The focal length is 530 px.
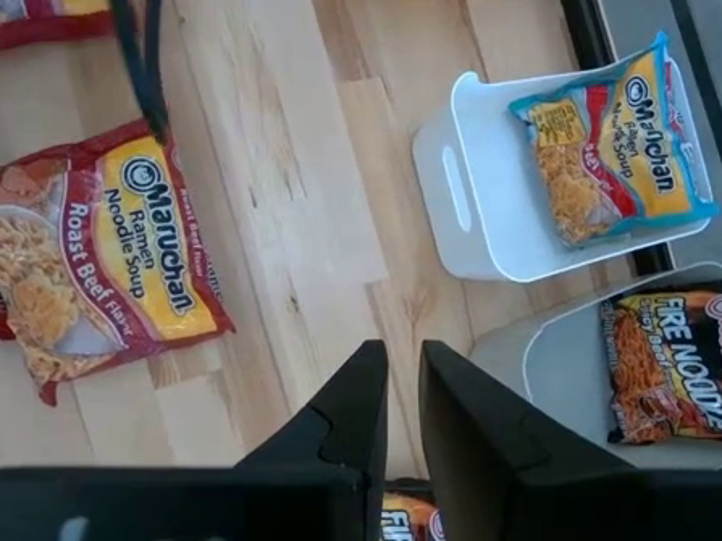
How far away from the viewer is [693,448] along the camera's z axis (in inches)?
15.32

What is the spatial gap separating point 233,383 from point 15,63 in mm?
245

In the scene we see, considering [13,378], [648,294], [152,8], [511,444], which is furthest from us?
[648,294]

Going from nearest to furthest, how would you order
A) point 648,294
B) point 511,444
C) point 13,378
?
1. point 511,444
2. point 13,378
3. point 648,294

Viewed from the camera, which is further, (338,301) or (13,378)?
(338,301)

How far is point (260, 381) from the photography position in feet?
1.148

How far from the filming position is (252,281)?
14.01 inches

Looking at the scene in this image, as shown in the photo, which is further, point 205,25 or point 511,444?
point 205,25

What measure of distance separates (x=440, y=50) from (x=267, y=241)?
21.2 centimetres

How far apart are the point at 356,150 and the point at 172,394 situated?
214 mm

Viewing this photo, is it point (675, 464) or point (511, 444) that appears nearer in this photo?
point (511, 444)

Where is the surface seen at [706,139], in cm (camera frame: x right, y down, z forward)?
(110.5, -41.8, 166.1)

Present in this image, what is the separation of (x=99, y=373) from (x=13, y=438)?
58mm

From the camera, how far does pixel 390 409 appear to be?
376mm

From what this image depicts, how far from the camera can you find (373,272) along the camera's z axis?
38.4 centimetres

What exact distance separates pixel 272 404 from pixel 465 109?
256mm

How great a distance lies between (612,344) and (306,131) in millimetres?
297

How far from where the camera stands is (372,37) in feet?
1.327

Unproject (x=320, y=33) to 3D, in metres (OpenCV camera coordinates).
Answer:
(-0.030, -0.179, 0.391)

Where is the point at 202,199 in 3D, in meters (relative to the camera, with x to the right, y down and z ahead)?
(-0.107, -0.048, 0.351)

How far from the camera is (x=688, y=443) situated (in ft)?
1.296

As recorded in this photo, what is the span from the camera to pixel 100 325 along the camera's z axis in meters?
0.289

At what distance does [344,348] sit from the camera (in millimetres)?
371
